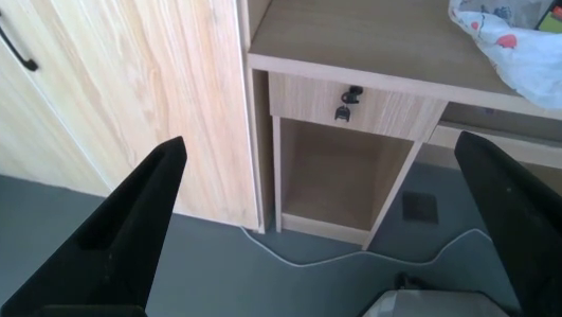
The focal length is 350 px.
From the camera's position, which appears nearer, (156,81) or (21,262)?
(156,81)

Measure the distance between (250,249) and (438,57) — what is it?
2.521 feet

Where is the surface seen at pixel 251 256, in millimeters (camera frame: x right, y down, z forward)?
(-91, 298, 1060)

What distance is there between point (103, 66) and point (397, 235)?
0.936 meters

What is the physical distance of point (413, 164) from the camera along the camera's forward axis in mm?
1264

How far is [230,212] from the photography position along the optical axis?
969 millimetres

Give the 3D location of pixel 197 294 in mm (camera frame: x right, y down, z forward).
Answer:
(-238, 385, 987)

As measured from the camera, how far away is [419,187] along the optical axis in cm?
120.5

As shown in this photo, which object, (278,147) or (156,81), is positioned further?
(278,147)

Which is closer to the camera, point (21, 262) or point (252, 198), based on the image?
point (252, 198)

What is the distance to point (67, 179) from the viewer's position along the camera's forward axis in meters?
1.029

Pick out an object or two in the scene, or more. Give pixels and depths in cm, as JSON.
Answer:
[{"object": "bag", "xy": [530, 42], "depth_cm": 45.3}]

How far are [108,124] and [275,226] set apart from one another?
58.4cm

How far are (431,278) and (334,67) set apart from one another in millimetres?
790

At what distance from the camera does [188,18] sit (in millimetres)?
514

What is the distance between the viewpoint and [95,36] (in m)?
0.576

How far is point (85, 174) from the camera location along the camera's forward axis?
96.9 cm

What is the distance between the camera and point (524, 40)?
45.6cm
